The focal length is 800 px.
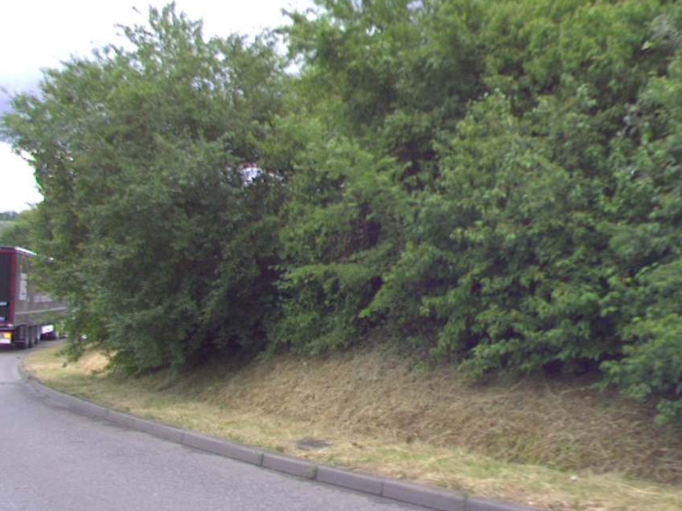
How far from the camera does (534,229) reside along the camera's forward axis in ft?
25.2

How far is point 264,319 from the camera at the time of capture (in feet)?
44.2

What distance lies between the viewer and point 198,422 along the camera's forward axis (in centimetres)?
1088

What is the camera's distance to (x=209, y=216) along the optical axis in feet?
43.1

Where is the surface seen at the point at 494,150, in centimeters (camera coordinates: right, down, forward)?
(177, -118, 910)

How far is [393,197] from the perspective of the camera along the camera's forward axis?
10.5m

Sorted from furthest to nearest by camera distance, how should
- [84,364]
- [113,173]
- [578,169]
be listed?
[84,364] → [113,173] → [578,169]

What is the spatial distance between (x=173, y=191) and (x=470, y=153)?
500cm

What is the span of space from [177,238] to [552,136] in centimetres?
662

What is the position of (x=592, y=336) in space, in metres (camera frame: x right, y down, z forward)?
(2.56, 0.80, 7.83)

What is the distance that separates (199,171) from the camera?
12.5 meters

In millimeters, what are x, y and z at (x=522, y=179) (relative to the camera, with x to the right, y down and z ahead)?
(1891, -779, 8202)

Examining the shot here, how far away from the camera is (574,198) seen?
295 inches

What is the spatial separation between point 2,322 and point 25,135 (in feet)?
61.4

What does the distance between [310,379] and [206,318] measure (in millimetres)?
2101

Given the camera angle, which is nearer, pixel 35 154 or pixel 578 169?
pixel 578 169

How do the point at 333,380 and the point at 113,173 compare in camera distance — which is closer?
the point at 333,380

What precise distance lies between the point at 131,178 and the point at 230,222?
1.54 metres

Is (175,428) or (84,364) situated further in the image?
(84,364)

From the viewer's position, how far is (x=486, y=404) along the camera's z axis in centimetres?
847

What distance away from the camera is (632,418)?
23.1ft

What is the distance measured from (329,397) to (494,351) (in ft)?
10.5

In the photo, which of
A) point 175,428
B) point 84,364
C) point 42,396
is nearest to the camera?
point 175,428
